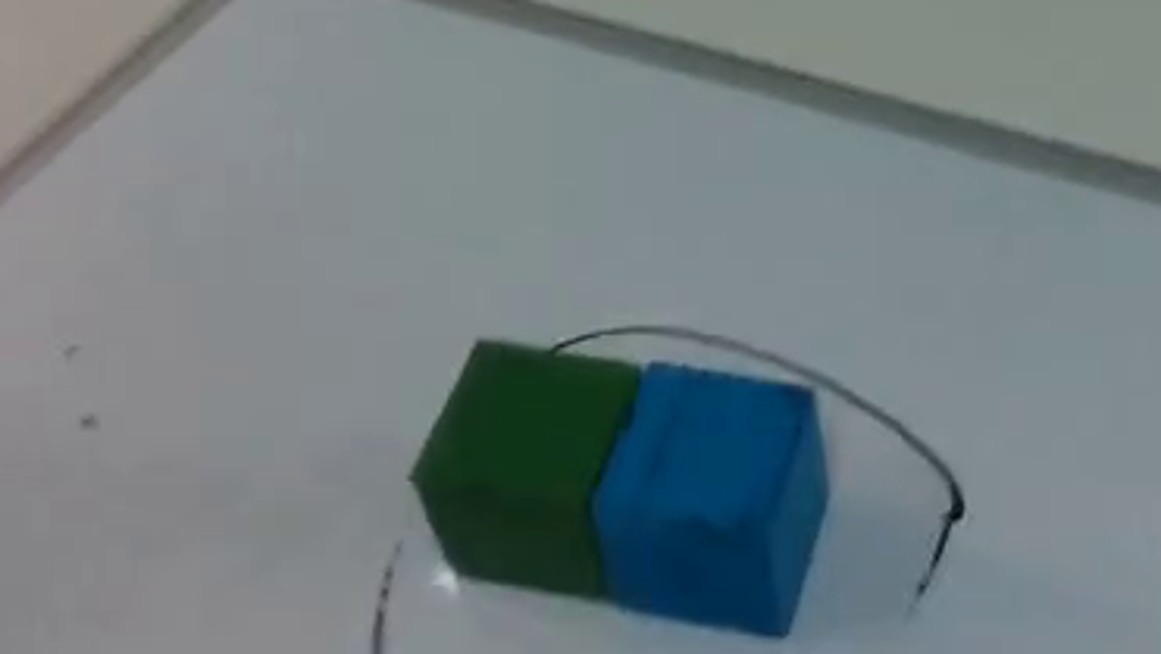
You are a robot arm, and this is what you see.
From the lens, the blue cube located at (x=715, y=486) is about 19.5 inches away.
The width across the green cube located at (x=527, y=427) works out to 1.9 inches.
The green cube located at (x=527, y=427) sits 20.2 inches from the camera.
